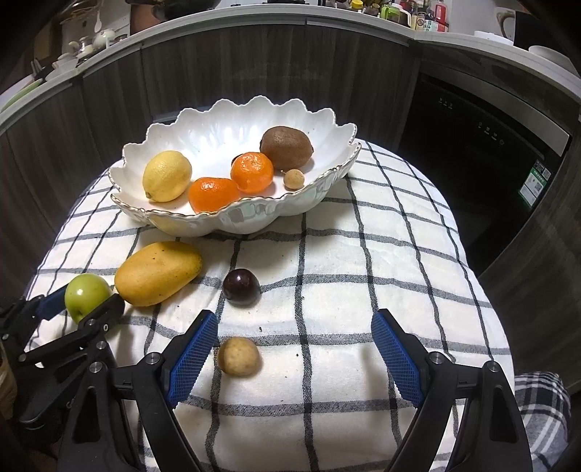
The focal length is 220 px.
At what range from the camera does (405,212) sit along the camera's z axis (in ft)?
0.802

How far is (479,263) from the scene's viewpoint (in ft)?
1.274

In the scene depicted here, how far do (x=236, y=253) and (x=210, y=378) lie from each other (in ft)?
0.354

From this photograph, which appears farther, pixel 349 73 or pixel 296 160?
pixel 349 73

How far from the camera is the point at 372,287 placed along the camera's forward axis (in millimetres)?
179

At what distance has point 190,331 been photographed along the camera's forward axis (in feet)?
0.291

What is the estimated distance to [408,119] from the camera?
640 mm

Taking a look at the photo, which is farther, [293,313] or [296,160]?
[296,160]

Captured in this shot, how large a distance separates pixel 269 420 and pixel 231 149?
0.338 meters

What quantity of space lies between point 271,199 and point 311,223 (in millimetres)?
85

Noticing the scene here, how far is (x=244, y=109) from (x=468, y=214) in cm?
54.4

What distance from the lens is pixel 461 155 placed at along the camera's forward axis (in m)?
0.417

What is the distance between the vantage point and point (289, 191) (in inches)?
9.56

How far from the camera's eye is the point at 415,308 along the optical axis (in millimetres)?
167

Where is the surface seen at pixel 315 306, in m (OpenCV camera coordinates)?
(0.016, 0.043, 0.167)

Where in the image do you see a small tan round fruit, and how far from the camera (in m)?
(239, 356), 0.121 m

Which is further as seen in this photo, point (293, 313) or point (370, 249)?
point (370, 249)

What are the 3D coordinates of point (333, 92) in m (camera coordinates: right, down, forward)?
(0.139, -0.553, 0.633)
